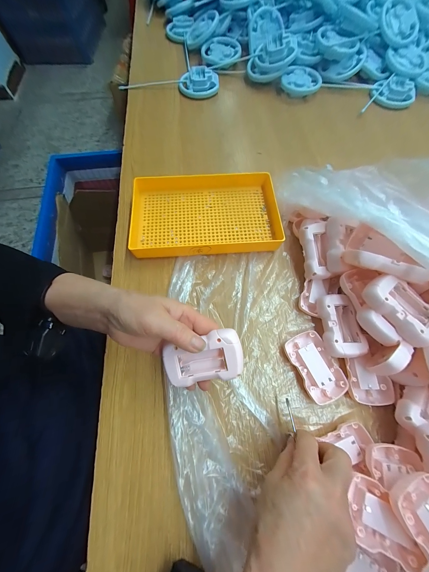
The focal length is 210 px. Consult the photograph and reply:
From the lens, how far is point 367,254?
0.249 metres

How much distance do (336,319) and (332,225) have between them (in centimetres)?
14.2

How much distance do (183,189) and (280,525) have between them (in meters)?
0.459

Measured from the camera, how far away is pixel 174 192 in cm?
38.9

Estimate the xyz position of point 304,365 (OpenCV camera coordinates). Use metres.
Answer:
(0.125, 0.110, 0.289)

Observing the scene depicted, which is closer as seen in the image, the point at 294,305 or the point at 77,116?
the point at 294,305

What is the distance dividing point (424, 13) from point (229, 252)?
0.932m

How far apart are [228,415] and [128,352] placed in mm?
162

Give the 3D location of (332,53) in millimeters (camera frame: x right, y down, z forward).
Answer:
(303, -596, 527)

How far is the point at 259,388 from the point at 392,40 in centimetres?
90.7

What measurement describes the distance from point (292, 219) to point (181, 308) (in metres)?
0.267

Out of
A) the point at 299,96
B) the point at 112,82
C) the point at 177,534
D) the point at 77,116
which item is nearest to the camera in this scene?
the point at 177,534

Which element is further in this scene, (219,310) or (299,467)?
(219,310)

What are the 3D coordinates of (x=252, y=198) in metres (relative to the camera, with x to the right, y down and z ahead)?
(0.072, -0.165, 0.390)

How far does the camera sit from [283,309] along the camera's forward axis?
32.4 centimetres

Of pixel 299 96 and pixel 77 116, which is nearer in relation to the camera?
pixel 299 96

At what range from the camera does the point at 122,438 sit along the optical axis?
0.863 ft

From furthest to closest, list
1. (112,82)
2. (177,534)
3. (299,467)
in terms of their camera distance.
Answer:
(112,82)
(177,534)
(299,467)

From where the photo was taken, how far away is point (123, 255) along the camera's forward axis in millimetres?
352

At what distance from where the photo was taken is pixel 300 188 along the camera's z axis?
1.031 feet

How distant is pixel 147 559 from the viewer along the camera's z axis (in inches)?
8.91

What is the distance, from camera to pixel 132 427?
267 millimetres

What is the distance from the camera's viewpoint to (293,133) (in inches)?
26.15
